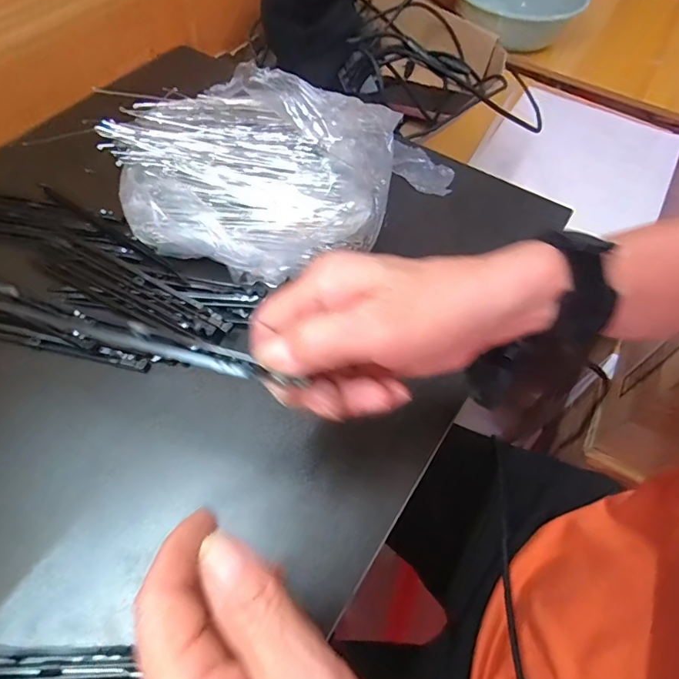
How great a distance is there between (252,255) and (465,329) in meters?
0.202

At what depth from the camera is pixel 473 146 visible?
877 mm

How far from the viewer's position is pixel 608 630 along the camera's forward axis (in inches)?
11.54

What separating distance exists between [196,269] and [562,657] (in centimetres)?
37.8

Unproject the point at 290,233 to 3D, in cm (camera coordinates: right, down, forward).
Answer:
(-3.7, -8.0, 34.8)

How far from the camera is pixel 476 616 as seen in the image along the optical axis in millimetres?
506

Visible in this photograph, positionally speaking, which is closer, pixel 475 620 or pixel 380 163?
pixel 380 163

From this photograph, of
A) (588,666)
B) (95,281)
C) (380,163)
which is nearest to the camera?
(588,666)

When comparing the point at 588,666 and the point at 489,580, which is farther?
the point at 489,580

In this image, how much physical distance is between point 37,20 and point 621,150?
3.347 ft

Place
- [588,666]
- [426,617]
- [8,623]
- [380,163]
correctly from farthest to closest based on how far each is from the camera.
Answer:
[426,617] > [380,163] > [588,666] > [8,623]

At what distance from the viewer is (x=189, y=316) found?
13.50 inches

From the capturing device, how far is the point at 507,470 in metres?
0.544

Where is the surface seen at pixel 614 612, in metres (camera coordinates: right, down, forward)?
(0.179, 0.177, 0.299)

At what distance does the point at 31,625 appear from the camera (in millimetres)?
245

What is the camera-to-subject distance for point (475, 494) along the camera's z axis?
1.807 feet

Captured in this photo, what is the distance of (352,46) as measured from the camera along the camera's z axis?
58.3cm

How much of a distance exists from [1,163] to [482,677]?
1.991ft

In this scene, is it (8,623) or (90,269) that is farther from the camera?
(90,269)

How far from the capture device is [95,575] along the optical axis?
10.30 inches

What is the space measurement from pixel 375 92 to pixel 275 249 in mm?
359

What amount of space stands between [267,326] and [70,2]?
1.615 feet

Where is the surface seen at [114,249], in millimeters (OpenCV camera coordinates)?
(-185, -74, 377)
